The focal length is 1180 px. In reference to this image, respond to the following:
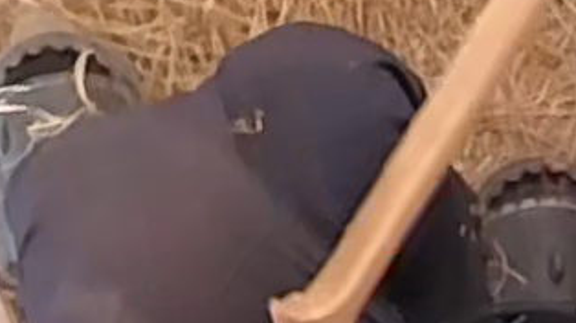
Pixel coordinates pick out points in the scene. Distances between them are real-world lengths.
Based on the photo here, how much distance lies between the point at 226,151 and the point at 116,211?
6.7 centimetres

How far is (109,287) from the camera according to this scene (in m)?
0.43

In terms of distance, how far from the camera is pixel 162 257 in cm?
43.9

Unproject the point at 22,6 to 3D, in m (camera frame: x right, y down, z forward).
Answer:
(-0.226, -0.132, 0.996)

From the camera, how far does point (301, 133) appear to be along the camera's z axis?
0.55m

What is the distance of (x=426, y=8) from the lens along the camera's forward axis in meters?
1.01

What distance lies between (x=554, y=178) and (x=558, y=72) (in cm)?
9.8

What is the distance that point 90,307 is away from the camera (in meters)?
0.43

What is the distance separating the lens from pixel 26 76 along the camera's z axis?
0.91 m

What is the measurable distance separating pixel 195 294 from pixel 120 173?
56 mm

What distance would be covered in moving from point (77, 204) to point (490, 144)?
60.9 centimetres

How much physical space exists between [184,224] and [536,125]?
0.61 metres

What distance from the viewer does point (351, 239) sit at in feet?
1.16

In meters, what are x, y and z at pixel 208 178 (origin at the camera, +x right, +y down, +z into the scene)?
(-0.032, 0.007, 0.471)

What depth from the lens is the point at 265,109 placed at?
1.809 feet

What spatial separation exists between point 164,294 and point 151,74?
528mm

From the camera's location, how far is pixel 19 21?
1.00 meters

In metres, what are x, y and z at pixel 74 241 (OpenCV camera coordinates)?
(-0.079, 0.029, 0.435)
